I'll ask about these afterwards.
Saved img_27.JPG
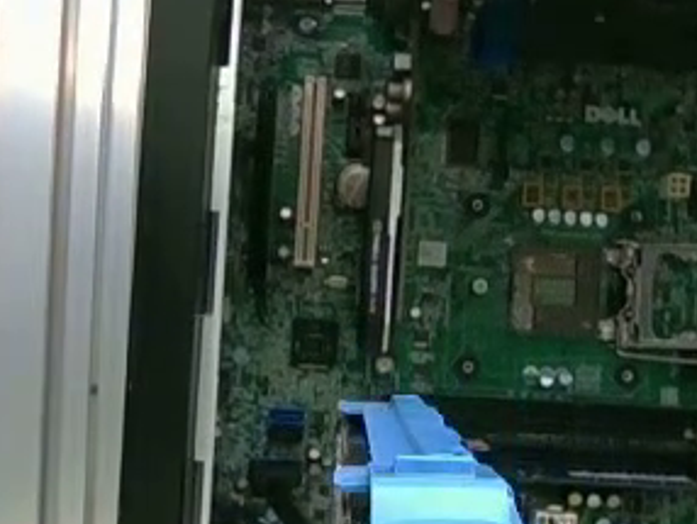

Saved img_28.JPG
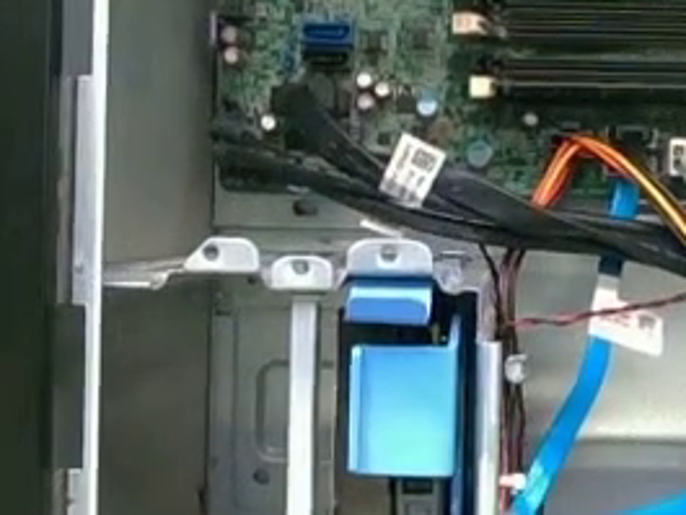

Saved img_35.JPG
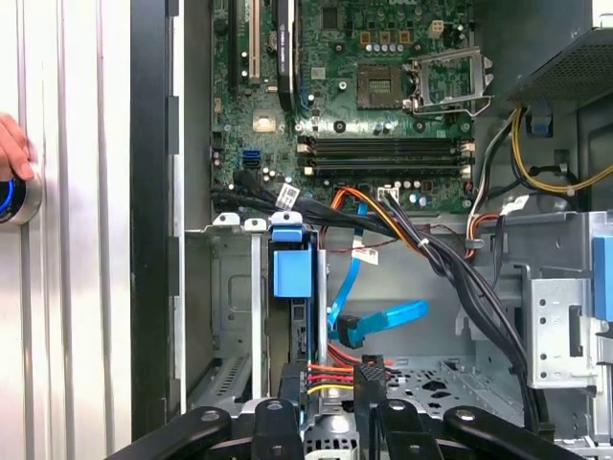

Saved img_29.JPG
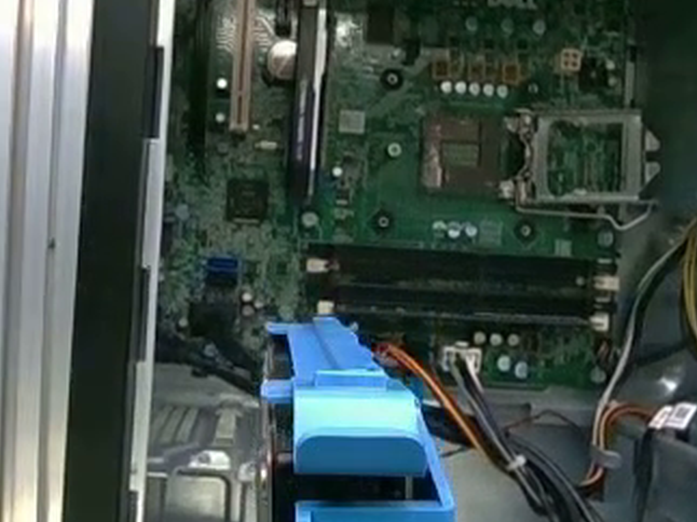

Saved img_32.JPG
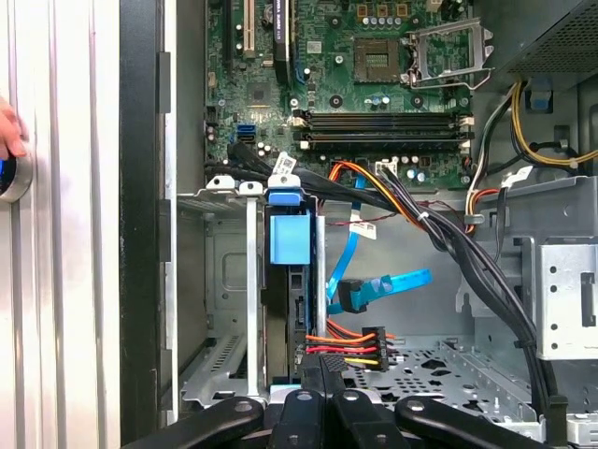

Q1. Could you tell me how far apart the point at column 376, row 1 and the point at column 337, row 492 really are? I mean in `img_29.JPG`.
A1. Somewhere around 0.371 m.

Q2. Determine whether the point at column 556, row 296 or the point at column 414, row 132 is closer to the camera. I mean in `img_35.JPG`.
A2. Should be the point at column 556, row 296.

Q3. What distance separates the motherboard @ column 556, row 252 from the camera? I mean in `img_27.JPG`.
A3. Its depth is about 0.448 m.

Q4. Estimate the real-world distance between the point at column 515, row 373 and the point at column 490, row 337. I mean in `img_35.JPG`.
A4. Around 0.026 m.

